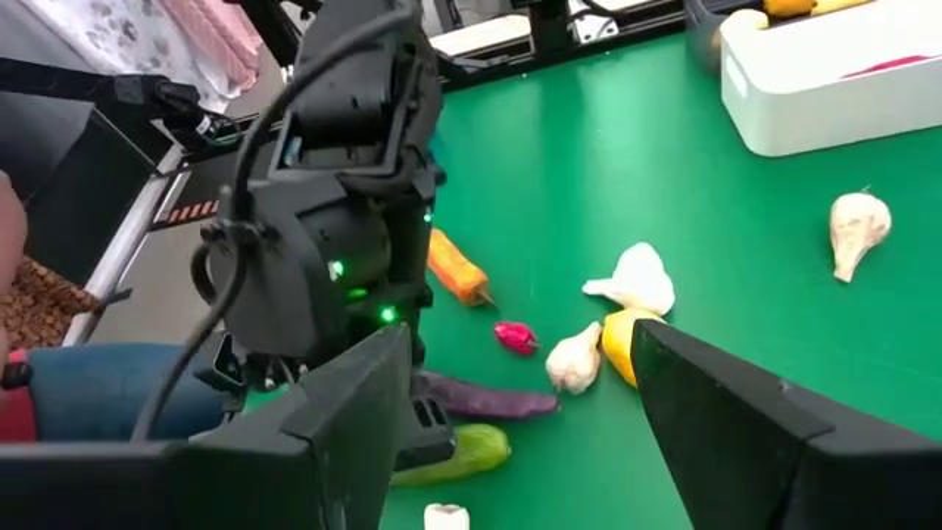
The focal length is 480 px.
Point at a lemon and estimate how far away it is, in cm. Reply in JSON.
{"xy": [620, 321], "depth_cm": 36.4}
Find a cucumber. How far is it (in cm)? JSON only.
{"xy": [482, 451], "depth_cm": 34.2}
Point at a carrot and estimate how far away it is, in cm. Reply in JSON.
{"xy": [462, 278], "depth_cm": 45.2}
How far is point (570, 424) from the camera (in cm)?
37.1
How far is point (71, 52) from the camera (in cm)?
221.3
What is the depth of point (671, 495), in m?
0.322
